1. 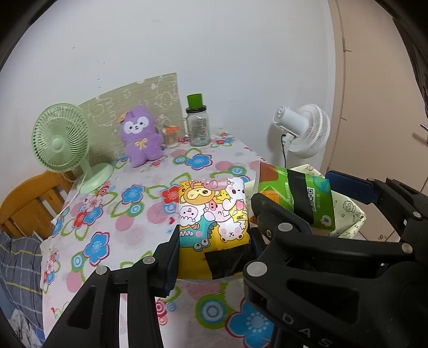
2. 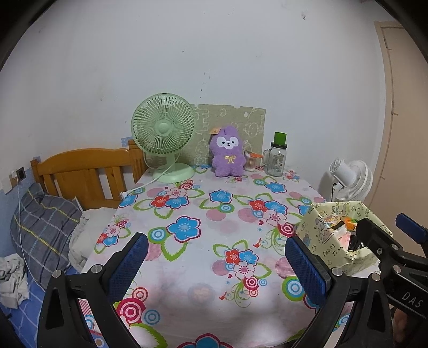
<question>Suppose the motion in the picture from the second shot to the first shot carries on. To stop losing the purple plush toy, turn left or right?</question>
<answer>left</answer>
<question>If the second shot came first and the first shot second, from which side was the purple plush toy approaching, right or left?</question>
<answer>right</answer>
